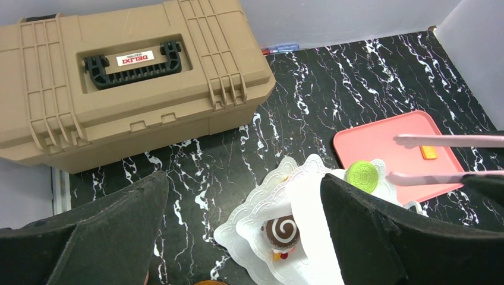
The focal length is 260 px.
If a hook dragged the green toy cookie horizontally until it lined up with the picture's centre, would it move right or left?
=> Left
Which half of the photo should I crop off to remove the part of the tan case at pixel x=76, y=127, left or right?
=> Left
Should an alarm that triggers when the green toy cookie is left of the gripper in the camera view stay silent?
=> Yes
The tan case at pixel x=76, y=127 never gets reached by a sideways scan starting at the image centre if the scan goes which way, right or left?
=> Right
